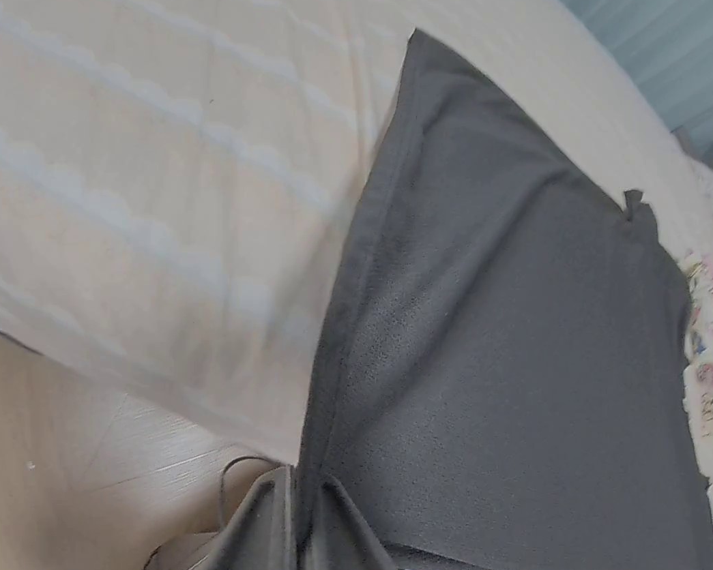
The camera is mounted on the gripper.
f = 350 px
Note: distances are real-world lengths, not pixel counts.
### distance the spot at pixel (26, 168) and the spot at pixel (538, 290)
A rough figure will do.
About 34 cm

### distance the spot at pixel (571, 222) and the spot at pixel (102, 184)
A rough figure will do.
About 37 cm

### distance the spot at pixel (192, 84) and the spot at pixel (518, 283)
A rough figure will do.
About 26 cm

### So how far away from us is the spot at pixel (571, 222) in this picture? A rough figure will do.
About 32 cm

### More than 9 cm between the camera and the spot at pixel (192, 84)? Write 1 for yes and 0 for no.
1

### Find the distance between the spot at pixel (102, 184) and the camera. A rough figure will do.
About 14 cm

